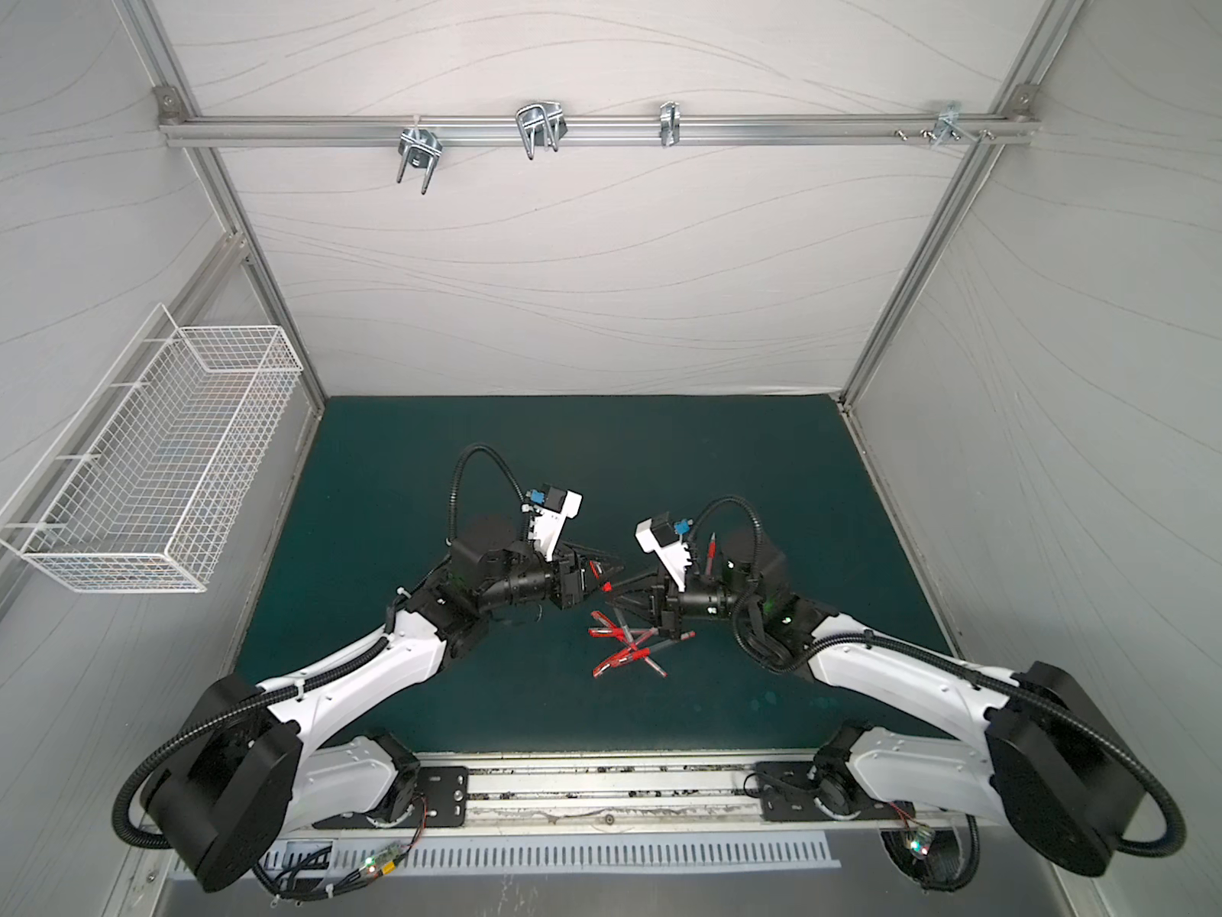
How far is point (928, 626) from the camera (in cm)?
92.2
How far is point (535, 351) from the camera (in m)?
1.17
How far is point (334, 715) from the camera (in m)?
0.47
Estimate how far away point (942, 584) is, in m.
1.00
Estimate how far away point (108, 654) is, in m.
0.68
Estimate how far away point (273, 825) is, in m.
0.43
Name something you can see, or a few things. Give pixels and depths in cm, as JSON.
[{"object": "white wire basket", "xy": [140, 491], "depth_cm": 69.0}, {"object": "aluminium base rail", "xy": [525, 798], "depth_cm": 76.3}]
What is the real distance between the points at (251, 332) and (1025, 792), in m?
0.96
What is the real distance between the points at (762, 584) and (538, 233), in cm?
67.1
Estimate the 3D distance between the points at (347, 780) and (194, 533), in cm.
30.1
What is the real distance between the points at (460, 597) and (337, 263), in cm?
69.1
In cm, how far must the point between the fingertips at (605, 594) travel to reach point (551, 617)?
8.4
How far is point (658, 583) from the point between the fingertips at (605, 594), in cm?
8.4
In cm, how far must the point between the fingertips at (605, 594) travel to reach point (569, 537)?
11.3
